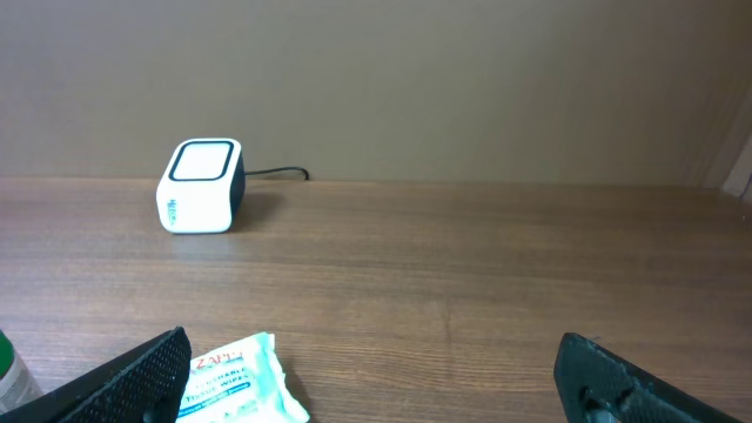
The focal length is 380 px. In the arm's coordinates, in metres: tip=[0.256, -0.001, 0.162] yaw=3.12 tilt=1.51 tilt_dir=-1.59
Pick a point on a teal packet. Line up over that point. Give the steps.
Teal packet: pixel (236, 393)
Going straight down, the gripper lands: below the image
Gap right in the image ≈ -0.088 m
Gap up in the image ≈ 0.094 m
Image right, in the arm's axes = (cos(yaw), sin(yaw)) = (cos(3.12), sin(3.12)) = (-1.000, 0.022)
Image up, in the arm's axes = (-sin(yaw), cos(yaw)) = (-0.022, -1.000)
Move = gap right · image right + gap up · image up = -0.088 · (-1.000, 0.022) + 0.094 · (-0.022, -1.000) = (0.086, -0.096) m
Goal = tip + move = (0.256, -0.001) + (0.086, -0.096) = (0.342, -0.097) m
Distance to move = √(0.086² + (-0.096)²) = 0.129 m
Lined up before the move (within 0.02 m)? 0.129 ≥ 0.02, so no
